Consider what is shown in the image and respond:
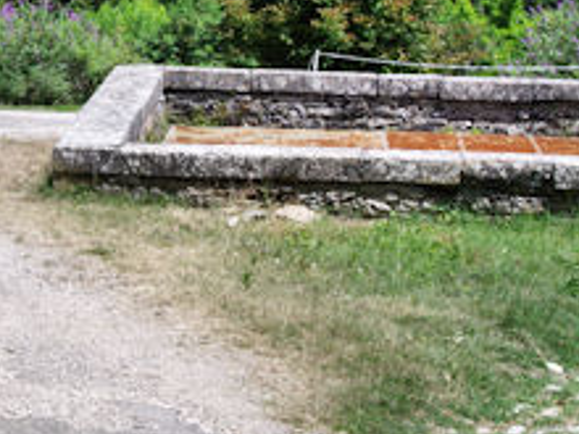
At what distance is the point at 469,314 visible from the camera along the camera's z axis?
8.72 metres

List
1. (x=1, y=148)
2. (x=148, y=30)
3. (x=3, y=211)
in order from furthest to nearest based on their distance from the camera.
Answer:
(x=148, y=30)
(x=1, y=148)
(x=3, y=211)

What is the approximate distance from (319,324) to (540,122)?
7372 mm

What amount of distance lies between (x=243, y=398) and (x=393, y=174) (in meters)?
4.13

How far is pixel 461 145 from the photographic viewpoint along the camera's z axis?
1344 cm

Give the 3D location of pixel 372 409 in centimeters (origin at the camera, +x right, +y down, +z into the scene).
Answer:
(37, 86, 705)

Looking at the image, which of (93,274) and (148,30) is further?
(148,30)

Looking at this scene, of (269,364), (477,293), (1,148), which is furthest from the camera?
(1,148)

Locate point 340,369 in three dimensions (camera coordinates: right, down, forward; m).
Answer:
(0.24, 0.73, 7.53)

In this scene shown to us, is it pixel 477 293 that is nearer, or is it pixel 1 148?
pixel 477 293

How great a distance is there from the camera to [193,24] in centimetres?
2298

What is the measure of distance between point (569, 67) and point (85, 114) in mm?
9418

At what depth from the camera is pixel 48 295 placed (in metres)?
8.55

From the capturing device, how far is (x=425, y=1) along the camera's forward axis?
20.3m

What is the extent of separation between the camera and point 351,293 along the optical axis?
29.4 ft

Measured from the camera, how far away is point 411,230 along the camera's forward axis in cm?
1049

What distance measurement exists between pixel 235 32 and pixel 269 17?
60 centimetres

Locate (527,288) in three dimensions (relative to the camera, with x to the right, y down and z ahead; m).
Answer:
(1.40, 0.41, 9.31)

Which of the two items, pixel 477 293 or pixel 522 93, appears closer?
pixel 477 293

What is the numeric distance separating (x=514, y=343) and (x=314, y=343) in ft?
4.01

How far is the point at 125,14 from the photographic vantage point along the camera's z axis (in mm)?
27487

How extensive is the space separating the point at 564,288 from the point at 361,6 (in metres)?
10.7

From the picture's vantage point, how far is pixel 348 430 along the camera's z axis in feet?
22.1
